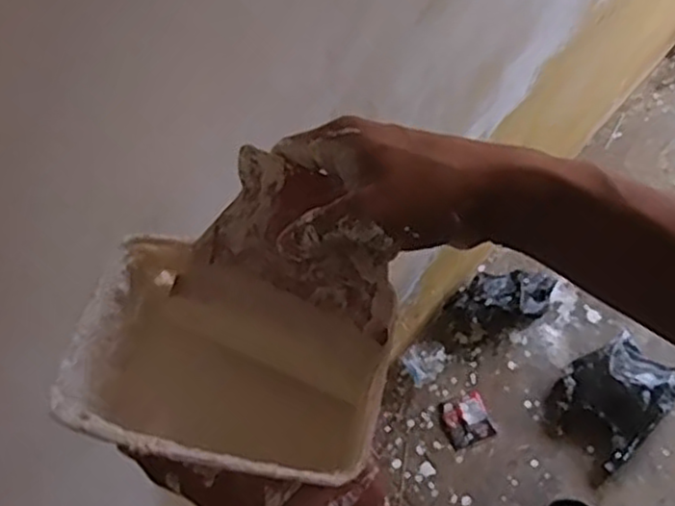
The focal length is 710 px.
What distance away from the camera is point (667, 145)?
1595 mm

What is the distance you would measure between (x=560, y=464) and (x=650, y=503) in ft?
0.531

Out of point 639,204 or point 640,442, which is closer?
point 639,204

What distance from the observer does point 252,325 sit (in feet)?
1.310

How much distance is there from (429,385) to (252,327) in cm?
105.5

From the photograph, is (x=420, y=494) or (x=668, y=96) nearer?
(x=420, y=494)

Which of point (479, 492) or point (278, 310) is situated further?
point (479, 492)

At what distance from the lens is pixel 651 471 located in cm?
129.5

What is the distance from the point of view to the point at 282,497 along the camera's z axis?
37.0 cm

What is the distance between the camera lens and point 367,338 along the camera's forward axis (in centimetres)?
38.3

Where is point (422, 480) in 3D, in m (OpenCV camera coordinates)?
(0.159, 0.428, 1.345)

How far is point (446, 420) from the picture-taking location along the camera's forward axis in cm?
138.5

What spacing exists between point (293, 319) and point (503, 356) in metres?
1.106

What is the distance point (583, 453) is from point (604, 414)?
83 mm

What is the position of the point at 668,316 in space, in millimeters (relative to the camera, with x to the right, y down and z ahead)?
(169, 33, 366)

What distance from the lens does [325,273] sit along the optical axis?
0.388 m

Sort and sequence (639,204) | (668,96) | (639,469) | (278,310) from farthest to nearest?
(668,96) > (639,469) > (278,310) > (639,204)

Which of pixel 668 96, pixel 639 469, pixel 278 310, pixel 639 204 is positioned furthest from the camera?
pixel 668 96

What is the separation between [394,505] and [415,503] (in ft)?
0.129

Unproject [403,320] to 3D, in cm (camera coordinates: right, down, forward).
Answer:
(13.2, 13.5, 141.8)

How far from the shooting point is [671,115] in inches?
63.04

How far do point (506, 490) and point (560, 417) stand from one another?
17.1 cm

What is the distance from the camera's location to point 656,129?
1.604 metres
